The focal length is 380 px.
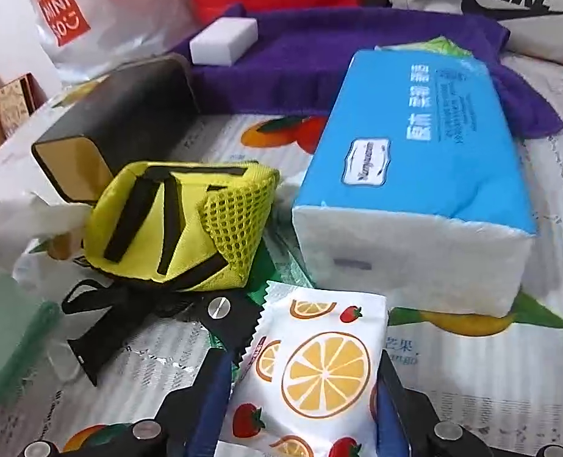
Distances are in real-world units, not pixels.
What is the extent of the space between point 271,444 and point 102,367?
0.358 feet

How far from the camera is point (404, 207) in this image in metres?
0.119

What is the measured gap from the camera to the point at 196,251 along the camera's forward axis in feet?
0.515

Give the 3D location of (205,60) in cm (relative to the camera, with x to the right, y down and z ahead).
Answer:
(-8.6, -19.0, 38.8)

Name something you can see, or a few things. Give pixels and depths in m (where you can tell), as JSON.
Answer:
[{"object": "yellow mesh pouch", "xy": [183, 230]}, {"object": "small fruit-print tissue pack", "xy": [310, 386], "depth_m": 0.098}, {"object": "blue tissue pack", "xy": [417, 172], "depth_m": 0.127}]

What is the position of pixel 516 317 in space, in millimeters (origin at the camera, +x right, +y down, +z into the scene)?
(102, 37, 137)

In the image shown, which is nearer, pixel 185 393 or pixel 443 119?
pixel 185 393

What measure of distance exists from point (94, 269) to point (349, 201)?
0.460ft

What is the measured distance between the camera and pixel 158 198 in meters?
0.197

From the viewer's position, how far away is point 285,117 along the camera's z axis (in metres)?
0.287

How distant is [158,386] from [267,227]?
0.091m

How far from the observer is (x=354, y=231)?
0.130 meters

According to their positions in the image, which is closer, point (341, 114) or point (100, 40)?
point (341, 114)

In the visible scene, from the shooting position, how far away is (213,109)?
1.016 ft

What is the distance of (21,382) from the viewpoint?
0.521ft

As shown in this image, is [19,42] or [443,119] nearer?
[443,119]

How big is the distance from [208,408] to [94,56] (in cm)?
55.4

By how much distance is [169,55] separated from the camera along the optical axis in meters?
0.280
